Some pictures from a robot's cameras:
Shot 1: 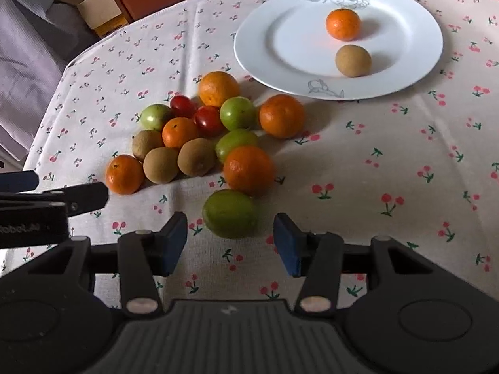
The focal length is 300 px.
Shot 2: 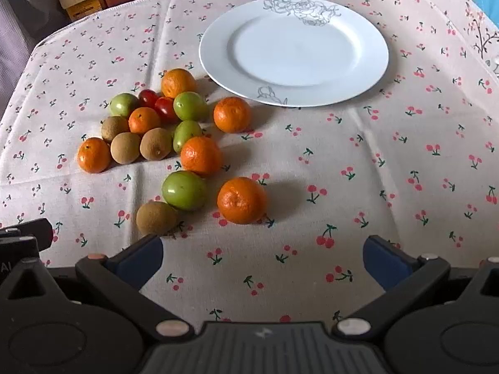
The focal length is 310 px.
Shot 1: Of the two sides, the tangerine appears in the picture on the right.
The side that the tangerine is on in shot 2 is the left.
